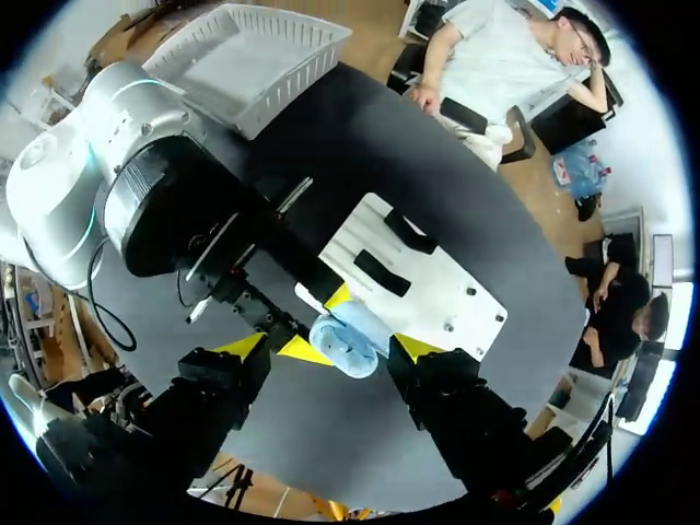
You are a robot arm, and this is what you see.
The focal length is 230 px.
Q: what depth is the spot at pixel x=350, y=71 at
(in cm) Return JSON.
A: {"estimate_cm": 30.5}
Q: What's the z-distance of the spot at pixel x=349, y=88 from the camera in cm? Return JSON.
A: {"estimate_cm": 30.2}
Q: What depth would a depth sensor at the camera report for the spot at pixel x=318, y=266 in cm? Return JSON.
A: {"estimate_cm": 14.2}
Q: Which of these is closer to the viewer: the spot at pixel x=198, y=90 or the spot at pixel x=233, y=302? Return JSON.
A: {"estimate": "spot at pixel x=233, y=302"}
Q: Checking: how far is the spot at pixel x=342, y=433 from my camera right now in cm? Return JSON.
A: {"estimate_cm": 27.6}
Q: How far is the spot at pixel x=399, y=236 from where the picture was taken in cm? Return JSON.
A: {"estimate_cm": 27.2}
